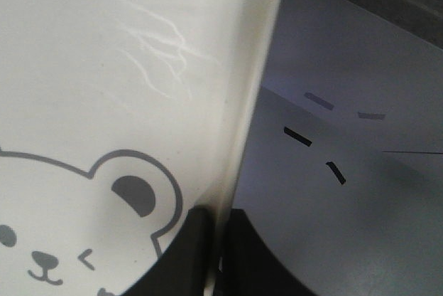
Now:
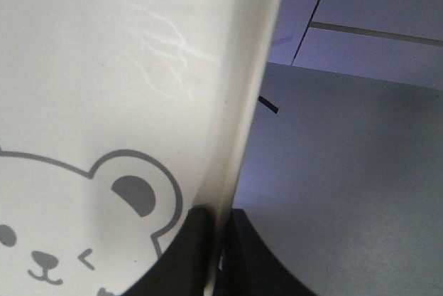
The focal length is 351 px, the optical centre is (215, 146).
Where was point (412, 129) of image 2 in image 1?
out of view
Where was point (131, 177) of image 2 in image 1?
moved
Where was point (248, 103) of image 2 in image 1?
moved
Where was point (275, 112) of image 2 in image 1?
[344, 184]
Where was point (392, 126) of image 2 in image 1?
out of view
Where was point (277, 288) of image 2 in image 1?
on the gripper
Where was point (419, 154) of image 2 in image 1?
out of view
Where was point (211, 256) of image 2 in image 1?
on the gripper
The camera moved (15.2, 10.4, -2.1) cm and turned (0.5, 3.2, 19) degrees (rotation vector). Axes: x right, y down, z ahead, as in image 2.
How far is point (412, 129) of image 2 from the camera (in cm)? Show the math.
In image 1: out of view, so can't triangulate
Estimated depth ~ 105.5 cm
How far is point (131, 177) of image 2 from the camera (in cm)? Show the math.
In image 1: it moved, so can't triangulate
Estimated depth ~ 13.1 cm
